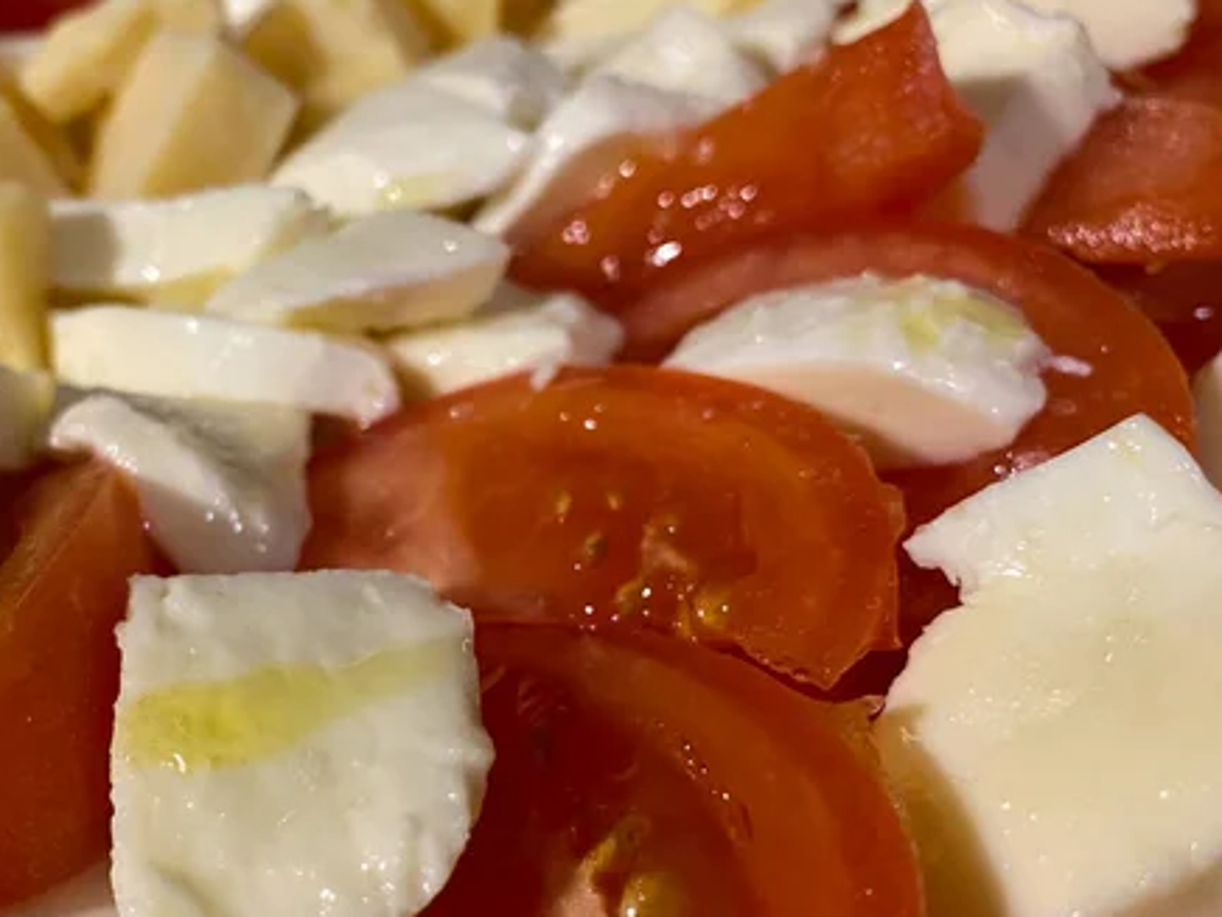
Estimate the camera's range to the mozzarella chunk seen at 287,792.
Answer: 7.2 inches
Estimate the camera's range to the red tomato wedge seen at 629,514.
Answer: 8.4 inches
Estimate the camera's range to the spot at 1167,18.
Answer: 10.4 inches
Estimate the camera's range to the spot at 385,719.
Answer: 7.3 inches
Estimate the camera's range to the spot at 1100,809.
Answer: 7.2 inches
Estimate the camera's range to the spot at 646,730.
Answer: 7.5 inches
